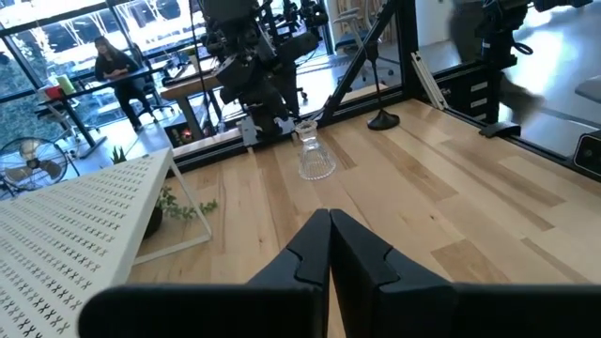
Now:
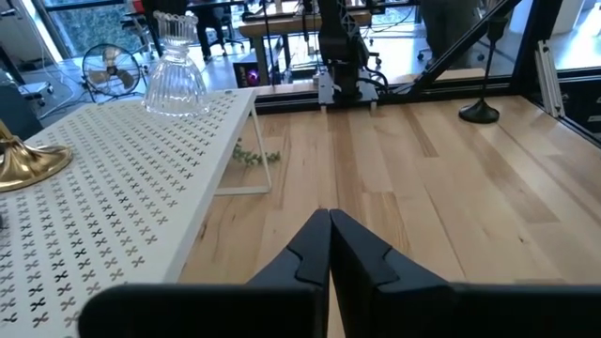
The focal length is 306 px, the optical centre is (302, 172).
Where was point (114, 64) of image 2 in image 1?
[34, 156]
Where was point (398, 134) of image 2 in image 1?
[320, 156]
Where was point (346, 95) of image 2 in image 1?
[267, 133]
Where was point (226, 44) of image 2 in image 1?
[155, 111]
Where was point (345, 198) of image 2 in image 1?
[281, 225]
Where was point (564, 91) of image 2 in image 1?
[446, 87]
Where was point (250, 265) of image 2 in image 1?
hidden
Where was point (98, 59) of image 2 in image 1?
[14, 156]
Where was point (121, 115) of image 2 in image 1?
[39, 203]
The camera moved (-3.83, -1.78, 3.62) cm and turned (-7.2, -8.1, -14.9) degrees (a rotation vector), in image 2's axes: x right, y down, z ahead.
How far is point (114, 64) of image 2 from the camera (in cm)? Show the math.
Match in image 1: (34, 156)
Lens distortion: small
With the camera's turn undone = (34, 156) rotated by (7.2, 8.1, 14.9) degrees = (113, 63)
Parallax in x = 113 - 114 = -1 px, too small to triangulate
Estimated depth ~ 359.4 cm
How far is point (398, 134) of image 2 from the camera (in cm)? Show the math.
Match in image 1: (320, 156)
Lens distortion: small
With the camera's turn undone = (320, 156) rotated by (7.2, 8.1, 14.9) degrees = (373, 128)
Parallax in x = 373 - 398 = -25 px
Pixels from centre = 373 - 302 = 71 px
Depth = (focal length * move right - pixels from centre * move ahead) / parallax = (306 * (-3.83) - 71 * 3.62) / (-25) = (-1171.98 - 257.02) / (-25) = -1429 / (-25) = 57.2 cm
